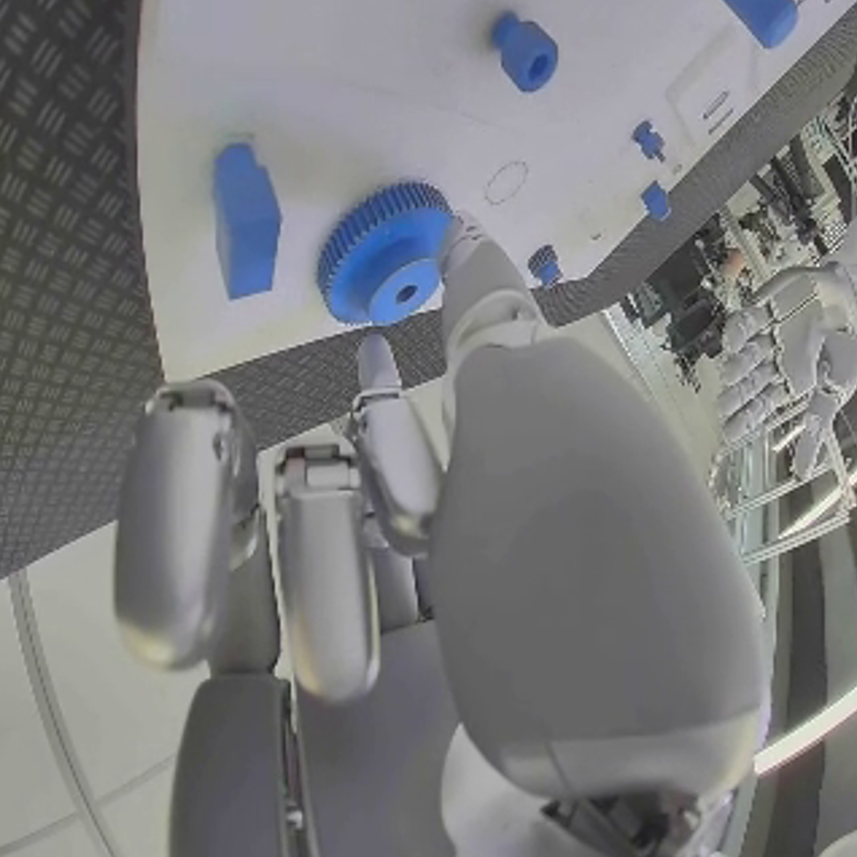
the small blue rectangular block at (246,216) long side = 1.2 in
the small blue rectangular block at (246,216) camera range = 2.6 in
